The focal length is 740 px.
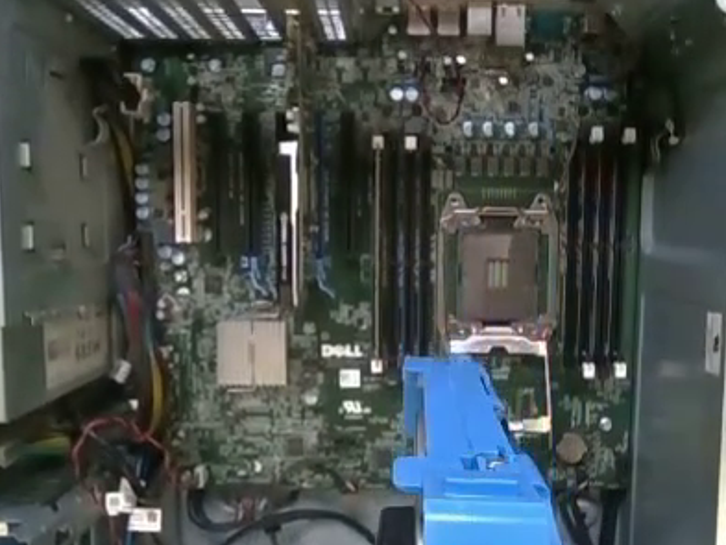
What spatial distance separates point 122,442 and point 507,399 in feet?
0.793

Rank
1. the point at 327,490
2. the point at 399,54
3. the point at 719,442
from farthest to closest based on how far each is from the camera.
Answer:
the point at 327,490 → the point at 399,54 → the point at 719,442

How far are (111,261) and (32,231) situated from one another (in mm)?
101

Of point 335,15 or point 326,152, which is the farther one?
point 326,152

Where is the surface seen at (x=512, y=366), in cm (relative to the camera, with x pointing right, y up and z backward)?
(9.9, -6.2, -47.7)

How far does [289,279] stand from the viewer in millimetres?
407

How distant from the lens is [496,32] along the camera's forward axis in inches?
17.44

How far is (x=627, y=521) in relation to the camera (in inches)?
19.14

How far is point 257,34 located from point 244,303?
0.546ft

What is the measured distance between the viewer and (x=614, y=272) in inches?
18.44

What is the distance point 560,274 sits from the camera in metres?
0.470

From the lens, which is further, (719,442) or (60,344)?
(60,344)

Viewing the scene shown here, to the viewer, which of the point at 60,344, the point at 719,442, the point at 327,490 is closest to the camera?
the point at 719,442

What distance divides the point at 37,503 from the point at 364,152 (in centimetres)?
27.5

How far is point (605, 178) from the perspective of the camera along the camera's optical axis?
0.465 m

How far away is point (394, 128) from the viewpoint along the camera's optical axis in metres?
0.468

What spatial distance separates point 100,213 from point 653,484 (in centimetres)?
37.4

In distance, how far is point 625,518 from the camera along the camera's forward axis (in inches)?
19.25

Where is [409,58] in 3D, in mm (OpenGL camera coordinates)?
(29, 134, -465)

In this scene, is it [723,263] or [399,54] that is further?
[399,54]

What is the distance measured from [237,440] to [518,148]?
10.44 inches

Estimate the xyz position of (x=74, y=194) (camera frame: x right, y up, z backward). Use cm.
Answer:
(-15.7, 4.2, -41.0)

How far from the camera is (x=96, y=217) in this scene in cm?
43.9
